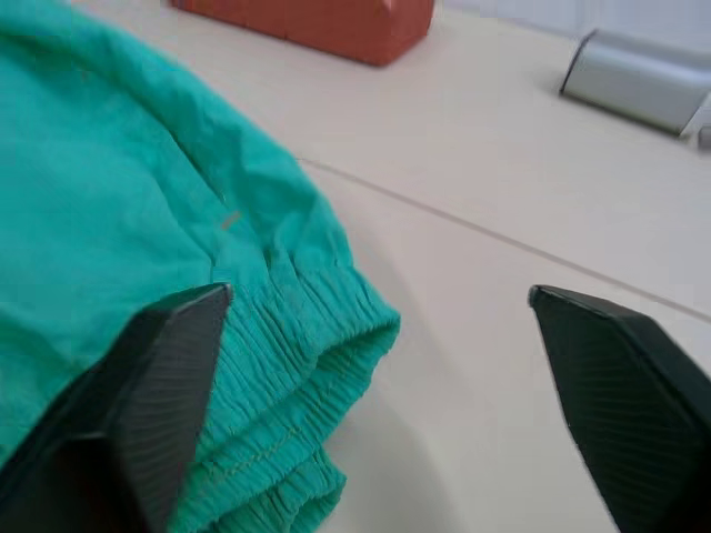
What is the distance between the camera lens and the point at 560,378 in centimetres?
8.9

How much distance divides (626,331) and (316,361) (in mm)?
75

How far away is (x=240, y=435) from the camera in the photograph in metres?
0.106

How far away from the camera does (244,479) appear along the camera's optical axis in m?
0.102

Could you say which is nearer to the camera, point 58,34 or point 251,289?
point 251,289

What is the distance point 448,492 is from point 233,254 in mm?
101

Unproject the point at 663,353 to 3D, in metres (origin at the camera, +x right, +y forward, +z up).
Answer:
(0.047, 0.065, -0.014)

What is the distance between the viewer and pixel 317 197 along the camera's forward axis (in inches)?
6.28

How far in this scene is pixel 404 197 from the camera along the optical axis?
0.809ft

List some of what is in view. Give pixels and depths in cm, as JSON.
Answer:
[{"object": "waistband", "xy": [300, 354], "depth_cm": 11.5}]

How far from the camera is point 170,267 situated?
14.2cm

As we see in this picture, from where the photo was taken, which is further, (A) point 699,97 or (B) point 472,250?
(A) point 699,97

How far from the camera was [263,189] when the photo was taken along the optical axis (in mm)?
166

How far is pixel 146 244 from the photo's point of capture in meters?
0.149

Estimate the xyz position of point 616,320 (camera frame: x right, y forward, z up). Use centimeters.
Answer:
(4.4, 7.2, -1.0)

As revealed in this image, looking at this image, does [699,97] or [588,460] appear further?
[699,97]

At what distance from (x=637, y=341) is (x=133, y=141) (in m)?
0.203
